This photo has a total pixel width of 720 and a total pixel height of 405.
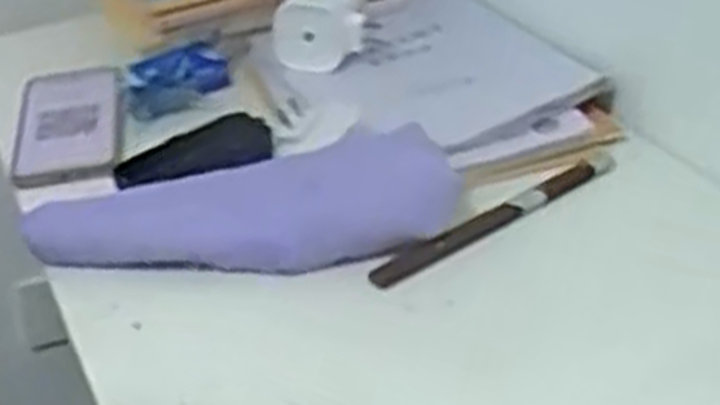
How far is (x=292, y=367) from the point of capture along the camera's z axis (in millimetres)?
655

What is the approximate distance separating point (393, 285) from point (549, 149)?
0.553 feet

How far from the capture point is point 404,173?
2.413ft

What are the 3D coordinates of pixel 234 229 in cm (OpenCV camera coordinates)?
(-7.7, 1.7, 74.7)

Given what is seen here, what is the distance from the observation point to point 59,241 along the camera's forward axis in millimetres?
759

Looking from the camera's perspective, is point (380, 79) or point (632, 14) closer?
point (380, 79)

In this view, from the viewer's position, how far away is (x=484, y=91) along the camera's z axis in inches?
34.88

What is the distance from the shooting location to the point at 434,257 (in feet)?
2.363

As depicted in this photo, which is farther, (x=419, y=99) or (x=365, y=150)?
(x=419, y=99)

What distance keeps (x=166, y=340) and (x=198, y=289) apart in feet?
0.147

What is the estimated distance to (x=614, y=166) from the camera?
0.798 metres

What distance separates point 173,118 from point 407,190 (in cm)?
24.7

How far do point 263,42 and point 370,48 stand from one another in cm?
11.3

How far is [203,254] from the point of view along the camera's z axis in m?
0.742

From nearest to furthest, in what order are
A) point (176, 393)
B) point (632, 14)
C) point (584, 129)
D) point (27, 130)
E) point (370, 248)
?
1. point (176, 393)
2. point (370, 248)
3. point (584, 129)
4. point (27, 130)
5. point (632, 14)

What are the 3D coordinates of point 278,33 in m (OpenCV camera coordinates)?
(-0.063, -0.132, 0.952)

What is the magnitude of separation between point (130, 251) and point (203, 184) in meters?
0.064

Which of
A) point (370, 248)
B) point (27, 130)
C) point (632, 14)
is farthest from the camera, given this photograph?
point (632, 14)

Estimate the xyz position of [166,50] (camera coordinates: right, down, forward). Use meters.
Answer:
(-0.156, -0.123, 0.976)

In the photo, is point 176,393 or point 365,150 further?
point 365,150

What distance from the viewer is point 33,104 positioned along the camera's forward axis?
3.078ft

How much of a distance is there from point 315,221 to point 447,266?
0.084 m

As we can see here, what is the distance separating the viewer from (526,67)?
0.884 meters
